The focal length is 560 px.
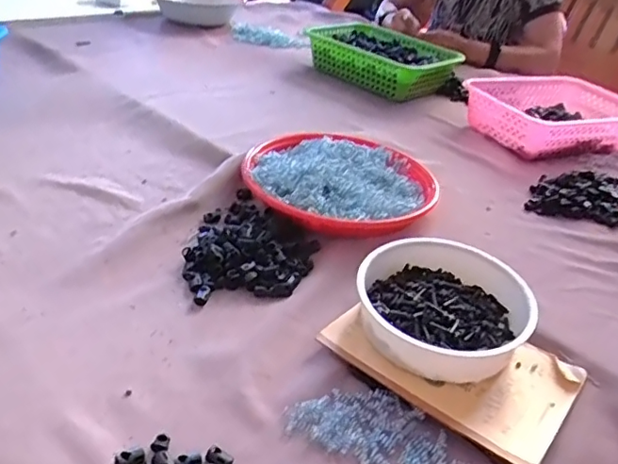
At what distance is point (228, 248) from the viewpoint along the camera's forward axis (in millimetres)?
596

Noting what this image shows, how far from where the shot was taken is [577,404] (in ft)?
1.610

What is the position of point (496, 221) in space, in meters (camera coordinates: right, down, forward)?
(0.246, -0.014, 0.731)

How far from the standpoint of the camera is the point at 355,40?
121.4 centimetres

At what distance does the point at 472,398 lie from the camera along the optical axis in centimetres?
47.5

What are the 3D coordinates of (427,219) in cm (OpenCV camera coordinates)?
(15.4, -1.7, 72.3)

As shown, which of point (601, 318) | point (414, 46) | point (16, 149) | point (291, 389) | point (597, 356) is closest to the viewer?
point (291, 389)

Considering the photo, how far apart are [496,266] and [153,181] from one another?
0.450 m

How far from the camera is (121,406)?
44.4cm

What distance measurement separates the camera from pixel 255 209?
0.700m

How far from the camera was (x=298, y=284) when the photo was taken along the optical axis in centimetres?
58.5

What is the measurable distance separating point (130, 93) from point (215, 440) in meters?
0.753

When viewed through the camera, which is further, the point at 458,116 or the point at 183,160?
the point at 458,116

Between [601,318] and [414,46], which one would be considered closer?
[601,318]

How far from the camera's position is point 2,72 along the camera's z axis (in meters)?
0.994

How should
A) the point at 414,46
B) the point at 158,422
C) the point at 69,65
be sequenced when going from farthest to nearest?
the point at 414,46 → the point at 69,65 → the point at 158,422

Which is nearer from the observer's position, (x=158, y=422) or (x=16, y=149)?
(x=158, y=422)

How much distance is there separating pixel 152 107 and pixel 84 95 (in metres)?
0.140

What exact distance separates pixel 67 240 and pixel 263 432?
12.93 inches

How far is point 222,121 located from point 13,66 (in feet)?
1.446

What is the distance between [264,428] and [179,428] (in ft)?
0.214

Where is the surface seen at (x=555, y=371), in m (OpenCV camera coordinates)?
(0.229, 0.129, 0.517)

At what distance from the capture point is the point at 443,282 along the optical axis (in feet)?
1.889
